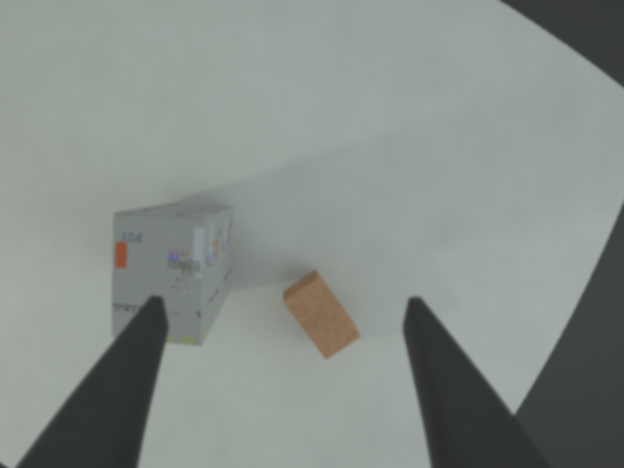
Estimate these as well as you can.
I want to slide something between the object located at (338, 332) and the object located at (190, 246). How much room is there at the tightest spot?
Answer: approx. 5.1 centimetres
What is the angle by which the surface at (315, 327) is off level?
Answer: approx. 0°
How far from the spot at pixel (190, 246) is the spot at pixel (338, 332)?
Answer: approx. 18.2 centimetres
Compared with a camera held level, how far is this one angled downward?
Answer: approx. 84°
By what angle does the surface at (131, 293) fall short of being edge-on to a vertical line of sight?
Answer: approx. 90°
